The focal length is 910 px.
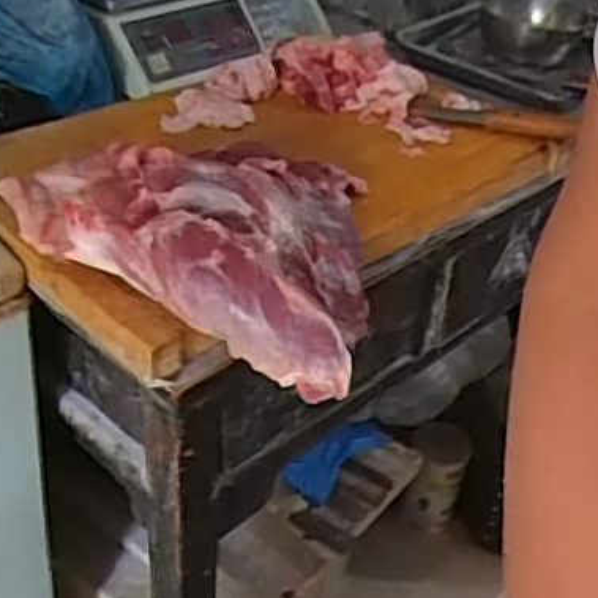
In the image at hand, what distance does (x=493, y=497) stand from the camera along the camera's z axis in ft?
5.76

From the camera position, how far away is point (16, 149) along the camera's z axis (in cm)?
91.5

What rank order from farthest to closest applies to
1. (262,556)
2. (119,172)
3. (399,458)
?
(399,458)
(262,556)
(119,172)

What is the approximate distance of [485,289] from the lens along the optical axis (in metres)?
1.13

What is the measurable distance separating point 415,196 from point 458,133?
6.66 inches

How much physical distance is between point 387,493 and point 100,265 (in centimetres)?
80.7

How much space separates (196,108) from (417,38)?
0.51m

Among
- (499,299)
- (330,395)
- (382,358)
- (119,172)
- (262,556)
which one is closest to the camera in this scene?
(330,395)

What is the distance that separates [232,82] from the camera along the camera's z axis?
1.07 metres

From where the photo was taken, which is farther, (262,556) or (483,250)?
(262,556)

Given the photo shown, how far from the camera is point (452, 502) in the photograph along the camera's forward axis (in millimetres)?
1737

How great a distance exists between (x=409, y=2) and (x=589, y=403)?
122.4cm

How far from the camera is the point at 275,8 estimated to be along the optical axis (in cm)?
127.7

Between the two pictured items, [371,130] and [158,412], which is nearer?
[158,412]

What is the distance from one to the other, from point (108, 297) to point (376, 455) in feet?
2.71

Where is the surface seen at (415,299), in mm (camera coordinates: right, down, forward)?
(128, 0, 999)

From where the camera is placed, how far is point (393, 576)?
1.68m

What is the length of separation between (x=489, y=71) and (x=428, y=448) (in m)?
0.70

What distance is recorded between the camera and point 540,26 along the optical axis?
1.44 meters

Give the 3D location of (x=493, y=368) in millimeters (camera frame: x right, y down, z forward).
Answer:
(343, 123, 1602)

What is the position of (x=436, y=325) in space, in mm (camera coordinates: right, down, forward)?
(163, 32, 1076)

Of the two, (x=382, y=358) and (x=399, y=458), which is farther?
(x=399, y=458)

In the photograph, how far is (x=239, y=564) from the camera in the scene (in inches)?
50.31
